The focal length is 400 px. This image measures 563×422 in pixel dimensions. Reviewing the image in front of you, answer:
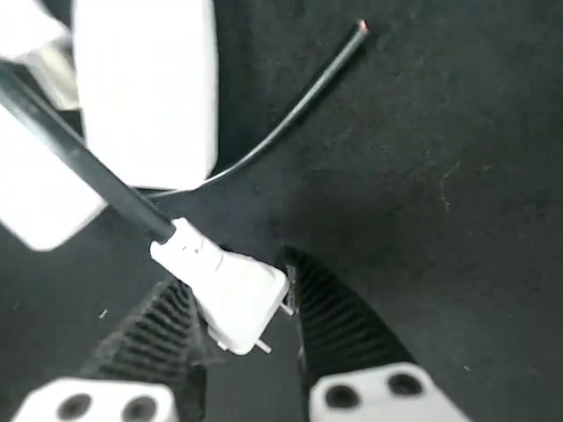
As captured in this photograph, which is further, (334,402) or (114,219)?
(114,219)

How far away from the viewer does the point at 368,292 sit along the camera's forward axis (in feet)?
0.486

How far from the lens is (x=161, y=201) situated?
13.2 cm

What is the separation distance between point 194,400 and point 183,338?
14 mm

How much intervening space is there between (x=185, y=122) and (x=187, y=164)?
1.1cm

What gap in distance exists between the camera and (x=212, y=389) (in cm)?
17.6

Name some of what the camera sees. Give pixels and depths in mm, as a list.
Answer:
- white two-prong plug (207,264): 105 mm

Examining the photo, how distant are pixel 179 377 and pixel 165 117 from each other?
61mm

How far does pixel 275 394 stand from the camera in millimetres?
176

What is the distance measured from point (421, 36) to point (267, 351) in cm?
12.6

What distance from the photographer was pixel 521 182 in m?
0.126

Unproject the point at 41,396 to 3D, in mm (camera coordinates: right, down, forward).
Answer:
(-43, 36, 74)

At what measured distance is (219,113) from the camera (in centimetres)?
11.8

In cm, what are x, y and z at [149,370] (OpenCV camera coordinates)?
(-2.6, 3.4, 8.3)

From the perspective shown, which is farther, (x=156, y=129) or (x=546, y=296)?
(x=546, y=296)

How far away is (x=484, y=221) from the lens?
13.3 cm

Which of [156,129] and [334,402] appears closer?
[334,402]

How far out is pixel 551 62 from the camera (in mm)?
109
